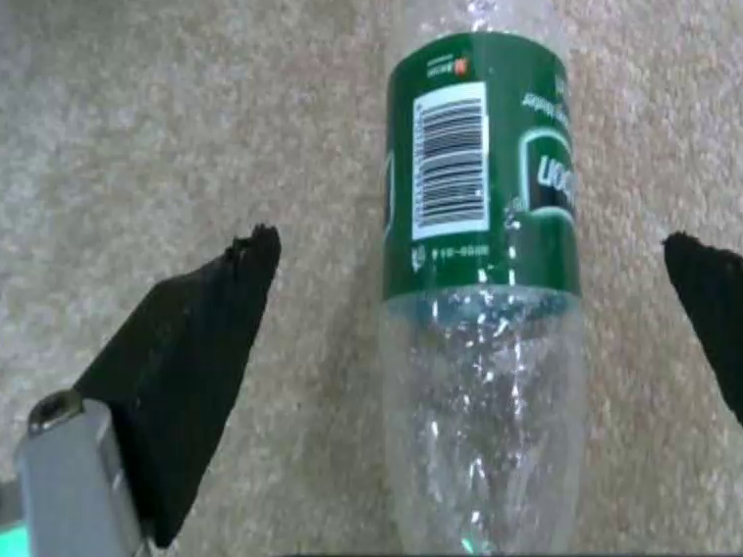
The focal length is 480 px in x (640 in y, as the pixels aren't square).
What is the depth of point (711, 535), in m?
0.16
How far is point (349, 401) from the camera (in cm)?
17.6
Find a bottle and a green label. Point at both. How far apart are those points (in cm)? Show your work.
Bottle: pixel (483, 364), depth ≈ 12.9 cm
Green label: pixel (480, 179), depth ≈ 12.9 cm
Offset in the image plane ≈ 3.7 cm
Depth offset = 12.9 - 12.9 = 0.0 cm
Total distance = sqrt(offset in the image plane^2 + depth offset^2) = sqrt(3.7^2 + 0.0^2) = 3.7 cm
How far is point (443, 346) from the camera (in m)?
0.13
